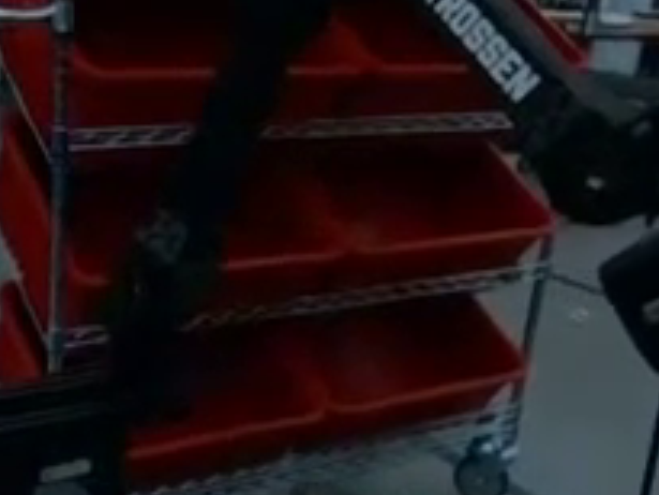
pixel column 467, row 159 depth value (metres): 2.3
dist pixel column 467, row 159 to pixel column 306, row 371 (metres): 0.6
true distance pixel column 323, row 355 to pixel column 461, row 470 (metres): 0.6
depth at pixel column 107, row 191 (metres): 1.7
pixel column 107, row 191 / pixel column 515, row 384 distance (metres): 1.1
